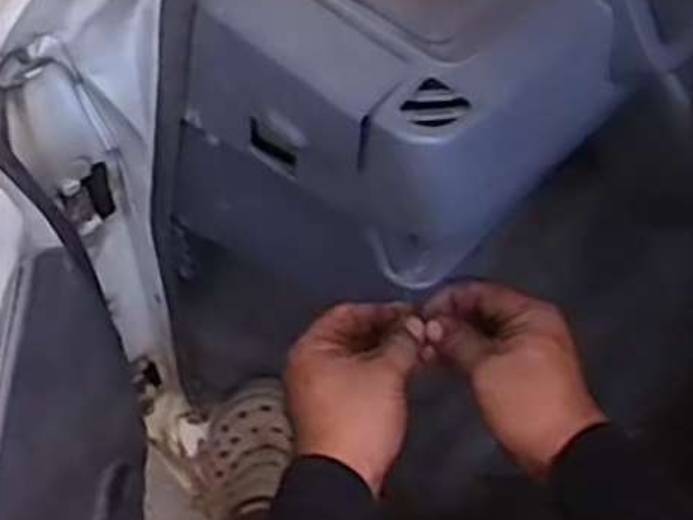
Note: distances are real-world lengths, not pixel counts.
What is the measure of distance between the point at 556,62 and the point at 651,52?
0.143ft

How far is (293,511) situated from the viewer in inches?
23.18

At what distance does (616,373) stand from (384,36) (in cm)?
71.5

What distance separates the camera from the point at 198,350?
109.3cm

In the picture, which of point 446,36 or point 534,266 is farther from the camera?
point 534,266

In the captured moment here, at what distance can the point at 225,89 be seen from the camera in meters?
0.519

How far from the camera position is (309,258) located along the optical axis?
24.60 inches

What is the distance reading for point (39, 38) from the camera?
1.602ft

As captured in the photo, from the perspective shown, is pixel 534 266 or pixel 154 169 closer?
pixel 154 169

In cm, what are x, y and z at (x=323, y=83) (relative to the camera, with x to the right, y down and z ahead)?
(-1.1, -8.0, 45.9)

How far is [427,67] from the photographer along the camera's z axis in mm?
462

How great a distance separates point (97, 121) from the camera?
61.4 cm

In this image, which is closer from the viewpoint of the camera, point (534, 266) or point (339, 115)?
point (339, 115)

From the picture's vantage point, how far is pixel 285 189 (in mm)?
559

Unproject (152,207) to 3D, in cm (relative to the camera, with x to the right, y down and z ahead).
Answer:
(-13.9, -3.8, 71.7)

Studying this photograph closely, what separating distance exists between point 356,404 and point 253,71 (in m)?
0.225

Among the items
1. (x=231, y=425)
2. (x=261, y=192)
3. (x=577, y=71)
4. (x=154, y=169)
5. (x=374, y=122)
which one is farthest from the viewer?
(x=231, y=425)

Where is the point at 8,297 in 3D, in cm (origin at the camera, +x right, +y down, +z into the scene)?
(-15.0, 1.7, 43.8)

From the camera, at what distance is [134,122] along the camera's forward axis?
0.601m

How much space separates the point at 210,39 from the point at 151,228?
0.934 ft

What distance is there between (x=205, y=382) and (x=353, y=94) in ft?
2.310

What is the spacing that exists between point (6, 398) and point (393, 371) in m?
0.270

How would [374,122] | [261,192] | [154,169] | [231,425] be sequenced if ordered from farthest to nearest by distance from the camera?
[231,425], [154,169], [261,192], [374,122]
